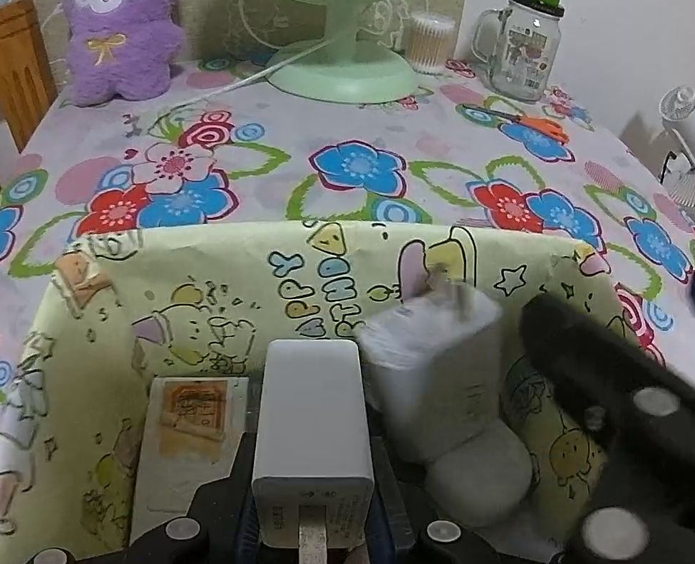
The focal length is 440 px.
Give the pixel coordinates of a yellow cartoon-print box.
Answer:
(303, 256)

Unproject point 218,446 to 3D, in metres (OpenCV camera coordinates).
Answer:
(-0.050, 0.064, 0.156)

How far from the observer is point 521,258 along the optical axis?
15.5 cm

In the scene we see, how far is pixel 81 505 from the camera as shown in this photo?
0.337ft

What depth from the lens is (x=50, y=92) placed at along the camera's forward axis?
43.1 centimetres

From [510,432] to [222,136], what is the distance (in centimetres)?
32.5

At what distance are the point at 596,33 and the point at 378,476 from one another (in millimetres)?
811

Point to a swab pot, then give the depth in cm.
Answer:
(428, 43), 49.1 cm

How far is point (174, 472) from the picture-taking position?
5.78 inches

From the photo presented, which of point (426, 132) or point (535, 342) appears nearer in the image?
point (535, 342)

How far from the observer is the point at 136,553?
0.060m

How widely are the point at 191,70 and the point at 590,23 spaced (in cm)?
63.8

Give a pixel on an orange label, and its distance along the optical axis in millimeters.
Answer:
[192,416], 163 millimeters

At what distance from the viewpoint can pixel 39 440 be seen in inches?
3.58

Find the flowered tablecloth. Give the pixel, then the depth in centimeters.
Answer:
[374, 171], 34.2 centimeters

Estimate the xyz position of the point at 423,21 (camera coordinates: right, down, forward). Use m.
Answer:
(0.101, -0.330, 0.475)

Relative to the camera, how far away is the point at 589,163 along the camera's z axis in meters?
0.420

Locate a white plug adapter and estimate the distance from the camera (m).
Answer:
(310, 434), 0.094 m

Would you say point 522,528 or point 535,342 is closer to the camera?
point 535,342

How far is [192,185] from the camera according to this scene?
0.311 metres

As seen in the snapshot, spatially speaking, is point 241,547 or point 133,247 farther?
point 133,247

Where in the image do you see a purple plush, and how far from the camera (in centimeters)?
(121, 14), 34.6 centimeters

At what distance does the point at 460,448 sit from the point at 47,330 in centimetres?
15.9
